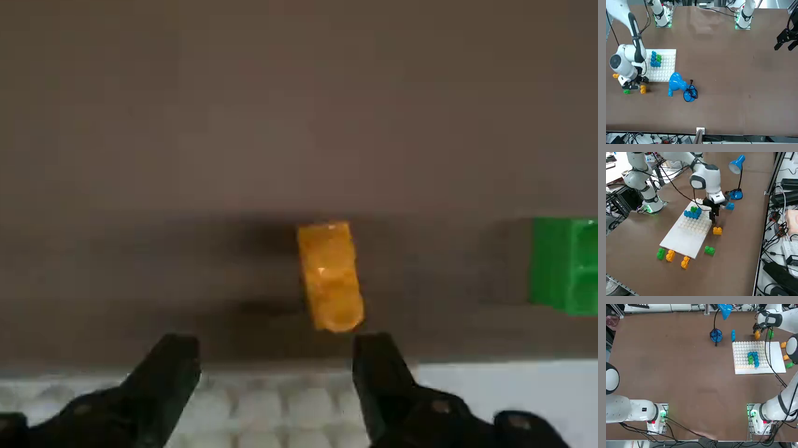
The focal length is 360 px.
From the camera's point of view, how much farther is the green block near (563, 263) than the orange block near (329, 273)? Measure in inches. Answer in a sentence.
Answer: Depth difference is 1.3 inches.
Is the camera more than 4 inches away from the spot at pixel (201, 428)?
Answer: yes
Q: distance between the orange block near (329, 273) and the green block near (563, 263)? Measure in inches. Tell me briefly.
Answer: roughly 6.3 inches
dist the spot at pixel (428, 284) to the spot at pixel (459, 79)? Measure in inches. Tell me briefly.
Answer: Roughly 5.8 inches in a straight line.
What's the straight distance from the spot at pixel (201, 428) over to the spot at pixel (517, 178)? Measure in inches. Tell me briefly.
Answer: 10.8 inches
